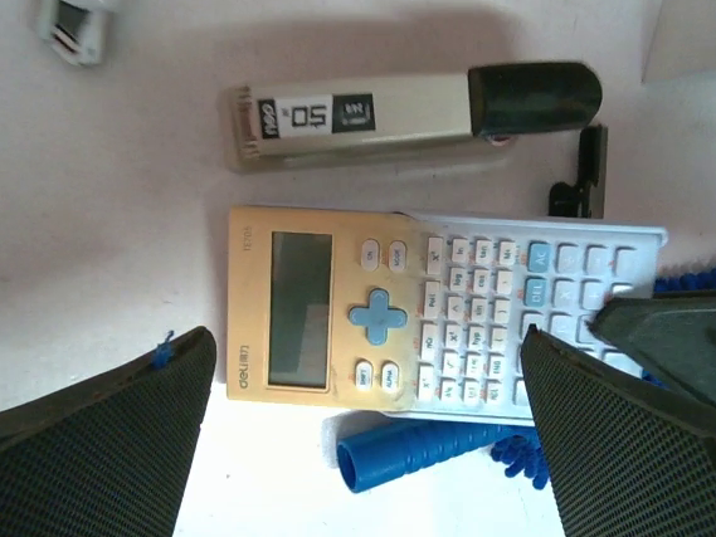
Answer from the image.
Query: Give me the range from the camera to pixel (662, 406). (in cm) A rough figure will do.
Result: Approx. 8 cm
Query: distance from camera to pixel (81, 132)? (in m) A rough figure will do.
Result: Approx. 0.17 m
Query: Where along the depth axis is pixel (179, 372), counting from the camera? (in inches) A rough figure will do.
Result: Approx. 5 in
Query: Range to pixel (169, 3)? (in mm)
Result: Approx. 179 mm
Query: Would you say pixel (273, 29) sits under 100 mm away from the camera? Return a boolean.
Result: False
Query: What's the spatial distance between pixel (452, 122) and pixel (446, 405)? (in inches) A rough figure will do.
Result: Approx. 4 in
